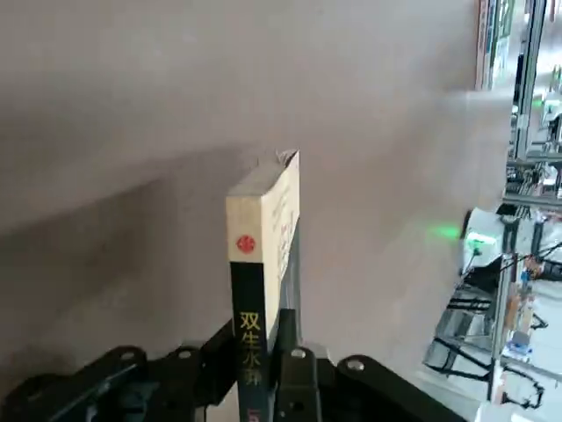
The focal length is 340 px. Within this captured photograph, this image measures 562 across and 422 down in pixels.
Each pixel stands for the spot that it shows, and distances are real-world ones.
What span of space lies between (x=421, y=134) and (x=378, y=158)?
8.12 inches

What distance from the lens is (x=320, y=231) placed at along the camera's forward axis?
47.0cm

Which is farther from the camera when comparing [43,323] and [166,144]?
[166,144]

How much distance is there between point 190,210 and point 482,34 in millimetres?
1002

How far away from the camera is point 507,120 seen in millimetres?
1463

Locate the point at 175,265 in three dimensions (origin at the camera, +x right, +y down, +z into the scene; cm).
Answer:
(-9.5, 4.4, 30.0)

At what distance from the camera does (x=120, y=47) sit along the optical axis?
9.40 inches

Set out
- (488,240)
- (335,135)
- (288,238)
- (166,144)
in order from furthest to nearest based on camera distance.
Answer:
(488,240) → (335,135) → (166,144) → (288,238)

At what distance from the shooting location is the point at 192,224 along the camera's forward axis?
1.010 feet

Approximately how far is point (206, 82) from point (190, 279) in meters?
0.18

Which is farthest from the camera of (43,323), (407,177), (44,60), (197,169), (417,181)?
(417,181)

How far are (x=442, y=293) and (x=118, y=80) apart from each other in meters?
1.07

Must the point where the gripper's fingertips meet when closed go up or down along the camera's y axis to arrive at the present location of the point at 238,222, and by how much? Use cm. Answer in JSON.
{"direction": "up", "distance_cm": 4.9}

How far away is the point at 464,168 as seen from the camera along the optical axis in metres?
1.03

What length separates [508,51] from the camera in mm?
1049

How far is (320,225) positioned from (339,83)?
0.19m

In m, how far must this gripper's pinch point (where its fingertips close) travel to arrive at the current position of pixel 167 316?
0.18

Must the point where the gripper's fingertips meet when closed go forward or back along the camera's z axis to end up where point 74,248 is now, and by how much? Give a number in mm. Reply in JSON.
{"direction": "forward", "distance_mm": 80}

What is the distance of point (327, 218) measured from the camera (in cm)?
47.7

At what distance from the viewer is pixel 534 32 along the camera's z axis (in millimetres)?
1820

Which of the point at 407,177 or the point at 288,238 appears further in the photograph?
the point at 407,177

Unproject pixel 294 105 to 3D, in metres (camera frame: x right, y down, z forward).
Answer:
(0.014, -0.126, 0.389)

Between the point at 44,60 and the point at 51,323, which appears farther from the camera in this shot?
the point at 51,323

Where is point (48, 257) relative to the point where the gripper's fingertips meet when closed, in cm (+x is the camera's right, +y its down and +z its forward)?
(-14.7, -2.3, 6.8)

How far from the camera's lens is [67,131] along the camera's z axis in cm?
22.2

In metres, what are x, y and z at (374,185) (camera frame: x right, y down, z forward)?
(0.155, -0.052, 0.575)

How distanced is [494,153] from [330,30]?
4.019 feet
